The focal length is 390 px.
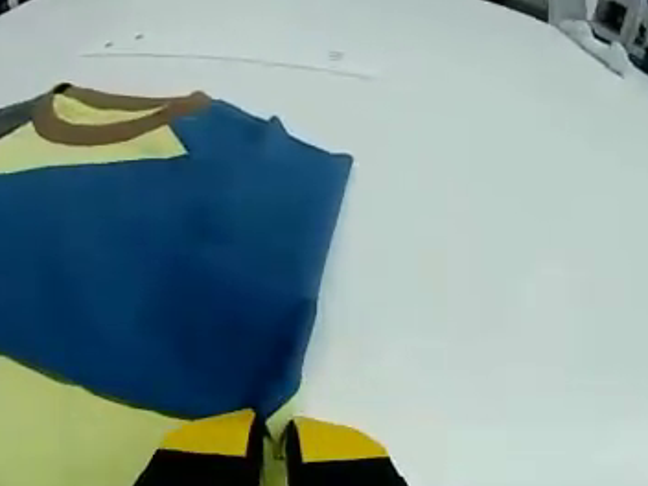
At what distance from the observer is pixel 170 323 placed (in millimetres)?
131

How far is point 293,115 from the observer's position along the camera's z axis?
24.4 cm

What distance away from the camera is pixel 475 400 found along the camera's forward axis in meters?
0.133

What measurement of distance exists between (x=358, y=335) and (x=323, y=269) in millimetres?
31

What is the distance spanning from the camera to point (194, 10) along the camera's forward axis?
40.4cm

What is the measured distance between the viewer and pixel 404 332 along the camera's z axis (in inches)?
5.90

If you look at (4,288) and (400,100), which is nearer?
(4,288)

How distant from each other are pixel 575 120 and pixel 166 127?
0.372m

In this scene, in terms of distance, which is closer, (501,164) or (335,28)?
(501,164)

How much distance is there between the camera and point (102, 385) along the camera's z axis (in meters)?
0.113

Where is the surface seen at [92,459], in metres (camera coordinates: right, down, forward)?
(-0.073, 0.073, 0.097)

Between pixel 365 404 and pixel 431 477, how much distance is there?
0.037 metres

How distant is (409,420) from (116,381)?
0.341 feet

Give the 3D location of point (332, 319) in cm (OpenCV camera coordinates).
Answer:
(0.4, 3.0, 15.0)

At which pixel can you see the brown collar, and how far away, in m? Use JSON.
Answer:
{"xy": [113, 118], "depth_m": 0.219}

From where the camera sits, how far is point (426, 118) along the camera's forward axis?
264 millimetres

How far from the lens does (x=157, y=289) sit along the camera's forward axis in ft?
0.456

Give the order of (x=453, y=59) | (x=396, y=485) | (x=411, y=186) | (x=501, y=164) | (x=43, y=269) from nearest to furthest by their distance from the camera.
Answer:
(x=396, y=485) → (x=43, y=269) → (x=411, y=186) → (x=501, y=164) → (x=453, y=59)
